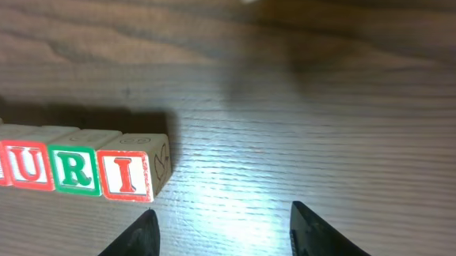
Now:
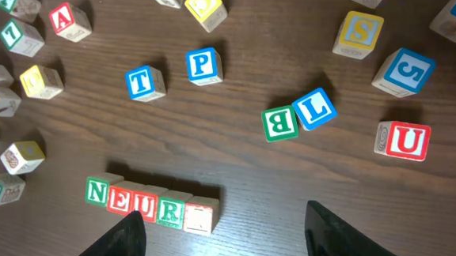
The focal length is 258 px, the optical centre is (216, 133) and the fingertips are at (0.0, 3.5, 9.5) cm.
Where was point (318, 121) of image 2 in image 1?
out of view
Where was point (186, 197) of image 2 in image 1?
[102, 140]
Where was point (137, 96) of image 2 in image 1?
out of view
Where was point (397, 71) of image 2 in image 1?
out of view
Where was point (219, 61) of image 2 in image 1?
out of view
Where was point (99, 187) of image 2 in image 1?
out of view
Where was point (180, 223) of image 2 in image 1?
[96, 186]
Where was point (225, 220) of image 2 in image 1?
[184, 168]
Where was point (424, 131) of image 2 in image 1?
out of view
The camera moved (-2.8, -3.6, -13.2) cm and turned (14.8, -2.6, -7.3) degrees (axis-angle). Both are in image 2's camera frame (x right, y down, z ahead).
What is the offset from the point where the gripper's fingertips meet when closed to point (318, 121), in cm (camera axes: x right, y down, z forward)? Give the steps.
Same point in image 1: out of view, so can't triangulate
Depth ≈ 23.2 cm
Right of the camera = (x - centre x) × depth / focal length = (318 - 216) × 23.2 / 258 = 9.2 cm
Down from the camera = (y - centre y) × depth / focal length = (121 - 133) × 23.2 / 258 = -1.1 cm
From the fingertips = (right, down, depth) - fingertips = (9.2, -1.1, 23.2) - (0.0, 3.5, 9.5) = (9.2, -4.6, 13.7) cm
Between the fingers? no
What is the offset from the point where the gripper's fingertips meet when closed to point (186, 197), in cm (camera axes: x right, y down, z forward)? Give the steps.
Same point in image 1: (102, 140)
Lens distortion: small
Without the rotation = (102, 140) rotated by (-14.8, 2.6, 7.3) degrees = (108, 193)
Disparity in x = 108 - 186 = -78 px
Pixels from centre = 108 - 216 = -108 px
Depth = (focal length × move right - pixels from centre × move ahead) / disparity = (258 × (-2.8) - (-108) × (-13.2)) / (-78) = (-722.4 - 1425.6) / (-78) = -2148 / (-78) = 27.5 cm
Right of the camera = (x - centre x) × depth / focal length = (186 - 216) × 27.5 / 258 = -3.2 cm
Down from the camera = (y - centre y) × depth / focal length = (197 - 133) × 27.5 / 258 = 6.8 cm
From the fingertips = (right, down, depth) - fingertips = (-3.2, 6.8, 27.5) - (0.0, 3.5, 9.5) = (-3.2, 3.3, 18.0) cm
Between the fingers? no
